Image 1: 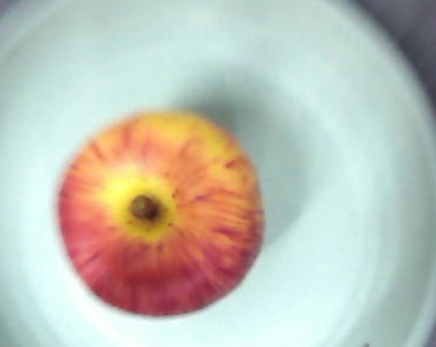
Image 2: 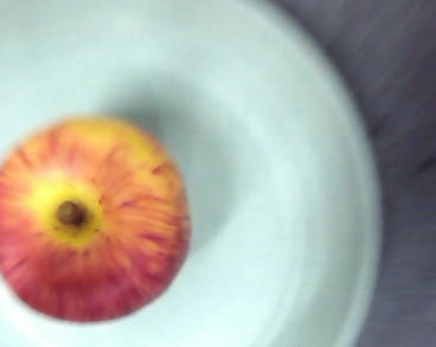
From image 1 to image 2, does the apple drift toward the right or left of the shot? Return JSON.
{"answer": "left"}
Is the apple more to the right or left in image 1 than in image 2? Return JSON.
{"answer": "right"}
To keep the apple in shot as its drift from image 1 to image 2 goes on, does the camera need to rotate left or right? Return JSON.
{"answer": "left"}
